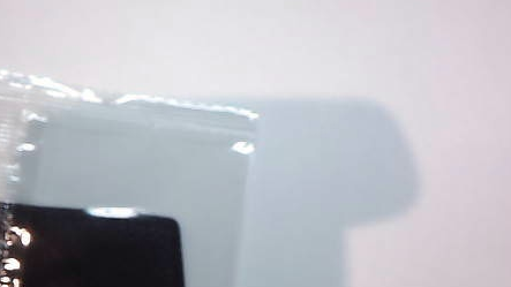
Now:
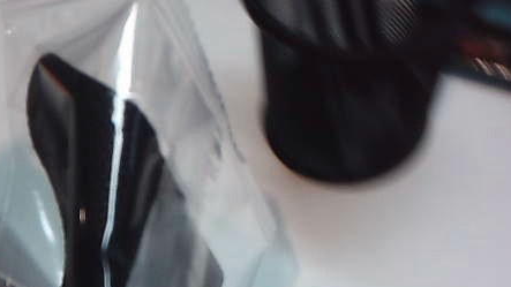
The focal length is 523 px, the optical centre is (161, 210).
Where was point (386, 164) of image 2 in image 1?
out of view
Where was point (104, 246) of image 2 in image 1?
moved
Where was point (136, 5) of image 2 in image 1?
out of view
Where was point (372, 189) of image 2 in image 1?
out of view
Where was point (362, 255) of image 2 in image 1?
out of view
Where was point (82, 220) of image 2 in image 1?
moved
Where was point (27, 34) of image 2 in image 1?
out of view
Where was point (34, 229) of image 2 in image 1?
out of view
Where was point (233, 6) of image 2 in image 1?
out of view
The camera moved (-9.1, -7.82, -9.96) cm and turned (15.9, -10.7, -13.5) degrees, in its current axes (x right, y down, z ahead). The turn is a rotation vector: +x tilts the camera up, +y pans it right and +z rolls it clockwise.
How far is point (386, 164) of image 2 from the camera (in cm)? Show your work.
Same point in image 1: out of view, so can't triangulate
Estimated depth ≈ 25.3 cm
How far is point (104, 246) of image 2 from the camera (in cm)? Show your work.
Same point in image 1: it moved, so can't triangulate
Estimated depth ≈ 9.7 cm
